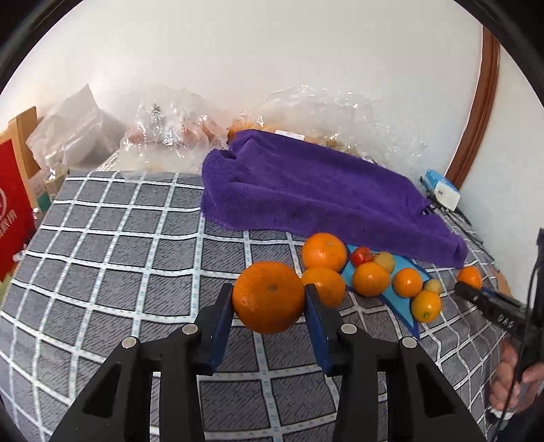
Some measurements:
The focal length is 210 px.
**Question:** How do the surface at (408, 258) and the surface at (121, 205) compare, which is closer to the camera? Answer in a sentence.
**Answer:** The surface at (121, 205) is nearer the lens.

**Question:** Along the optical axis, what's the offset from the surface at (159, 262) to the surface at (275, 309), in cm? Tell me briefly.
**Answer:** Estimated -5.4 cm.

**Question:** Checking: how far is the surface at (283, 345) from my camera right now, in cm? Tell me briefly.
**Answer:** Somewhere near 12.5 cm.

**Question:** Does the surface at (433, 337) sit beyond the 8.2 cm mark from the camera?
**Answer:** Yes

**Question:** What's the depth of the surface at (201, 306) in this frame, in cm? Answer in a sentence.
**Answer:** The camera is 13.3 cm from the surface at (201, 306).

